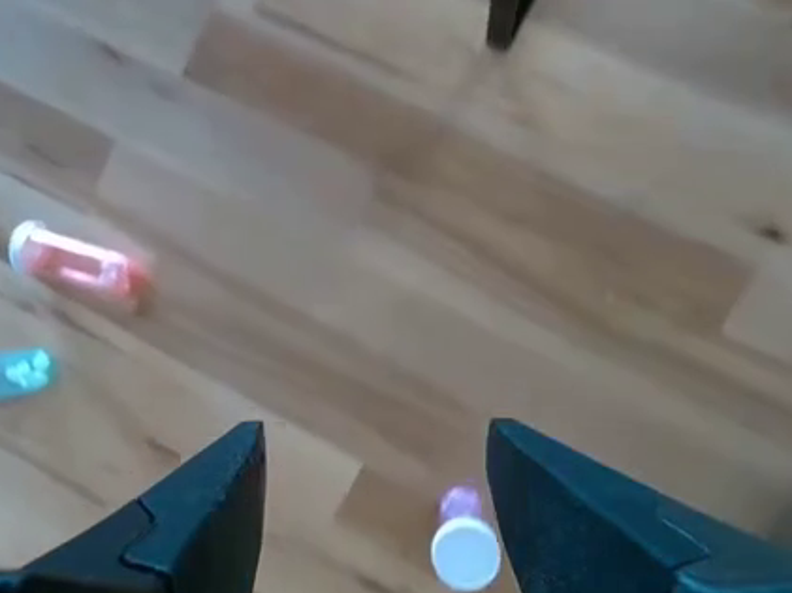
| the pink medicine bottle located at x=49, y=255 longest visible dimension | 7.0cm |
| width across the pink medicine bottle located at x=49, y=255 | 2.5cm |
